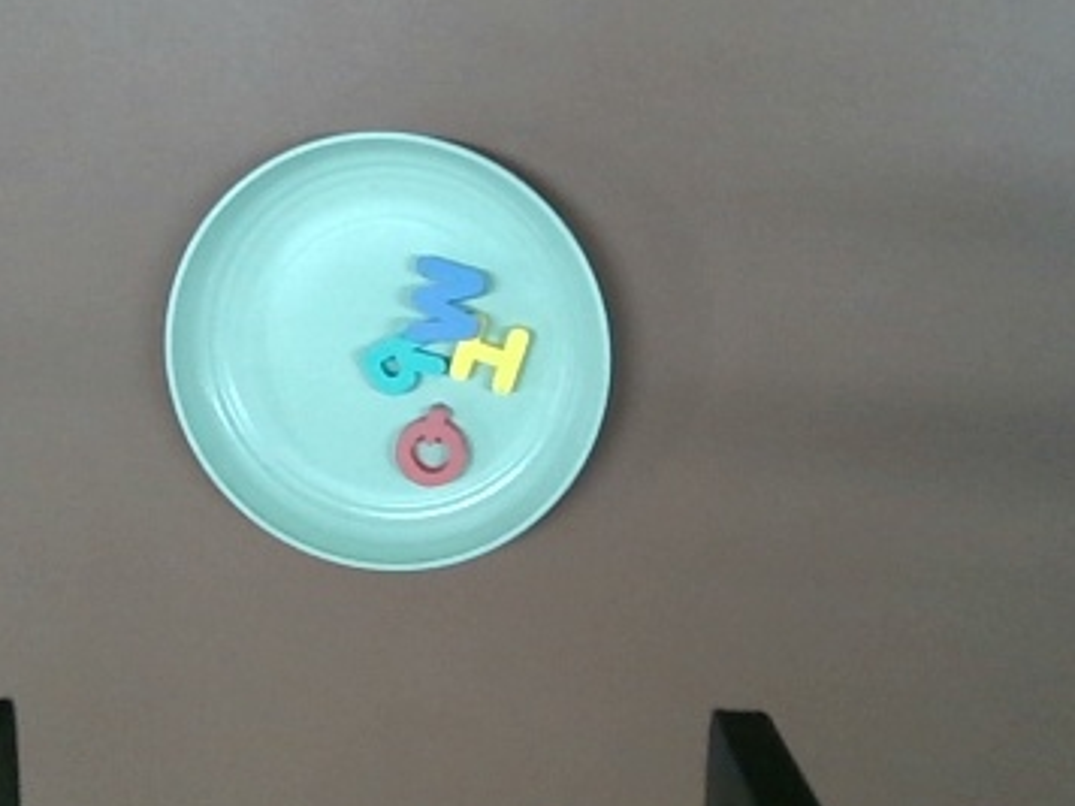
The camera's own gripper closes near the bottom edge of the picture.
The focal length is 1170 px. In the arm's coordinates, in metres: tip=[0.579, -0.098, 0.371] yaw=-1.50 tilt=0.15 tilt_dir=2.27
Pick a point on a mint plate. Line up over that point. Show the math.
Mint plate: pixel (267, 412)
Spot straight below the gripper: (516, 320)
Error right in the image ≈ -0.117 m
Error up in the image ≈ -0.044 m
Image right, in the arm's axes = (cos(yaw), sin(yaw)) = (cos(-1.50), sin(-1.50)) = (0.071, -0.997)
Image up, in the arm's axes = (-sin(yaw), cos(yaw)) = (0.997, 0.071)
Move = error right · image right + error up · image up = -0.117 · (0.071, -0.997) + (-0.044) · (0.997, 0.071) = (-0.052, 0.114) m
Goal = tip + move = (0.579, -0.098) + (-0.052, 0.114) = (0.527, 0.016) m
Distance to move = √((-0.052)² + 0.114²) = 0.125 m
Lined up already (within 0.02 m)? 0.125 ≥ 0.02, so no
